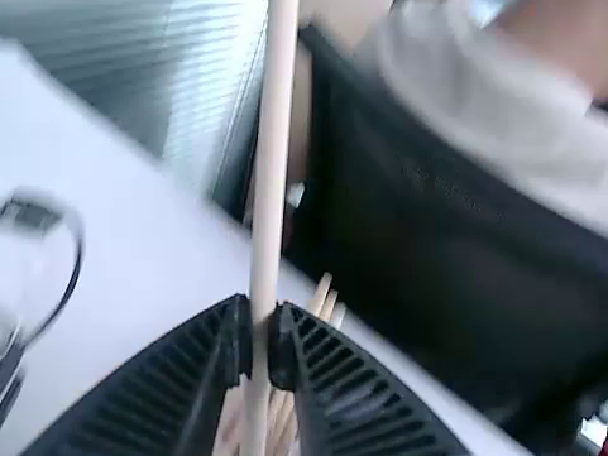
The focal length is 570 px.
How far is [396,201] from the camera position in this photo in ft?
1.873

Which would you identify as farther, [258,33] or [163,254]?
[258,33]

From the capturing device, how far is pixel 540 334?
593mm

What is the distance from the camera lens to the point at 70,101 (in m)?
0.613

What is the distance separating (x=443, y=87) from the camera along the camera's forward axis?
0.509 m

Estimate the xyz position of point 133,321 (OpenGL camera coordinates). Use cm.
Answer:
(-13.2, -7.2, -43.8)

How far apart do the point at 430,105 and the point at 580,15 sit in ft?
0.452

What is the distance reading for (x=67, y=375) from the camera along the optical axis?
0.388 m

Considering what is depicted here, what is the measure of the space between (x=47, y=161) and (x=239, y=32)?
0.702 metres

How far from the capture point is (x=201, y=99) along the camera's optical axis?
116.8 centimetres

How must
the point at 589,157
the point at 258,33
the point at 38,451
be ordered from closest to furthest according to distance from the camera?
the point at 38,451
the point at 589,157
the point at 258,33

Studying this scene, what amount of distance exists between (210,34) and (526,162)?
781 millimetres

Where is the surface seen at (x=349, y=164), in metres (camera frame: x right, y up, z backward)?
(0.047, 0.066, -0.594)

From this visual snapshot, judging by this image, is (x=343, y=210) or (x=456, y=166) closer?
(x=456, y=166)

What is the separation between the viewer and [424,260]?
0.592 meters

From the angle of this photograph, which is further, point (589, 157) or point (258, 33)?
point (258, 33)

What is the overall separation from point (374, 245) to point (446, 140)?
173 millimetres

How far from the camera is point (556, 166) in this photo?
47.3 centimetres

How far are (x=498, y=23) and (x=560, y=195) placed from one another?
0.560 feet

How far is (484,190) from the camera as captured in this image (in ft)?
1.557

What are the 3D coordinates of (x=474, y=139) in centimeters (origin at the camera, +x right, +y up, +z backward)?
(14.7, 7.6, -49.5)

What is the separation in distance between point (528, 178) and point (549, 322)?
0.572ft

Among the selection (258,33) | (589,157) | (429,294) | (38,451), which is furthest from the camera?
(258,33)
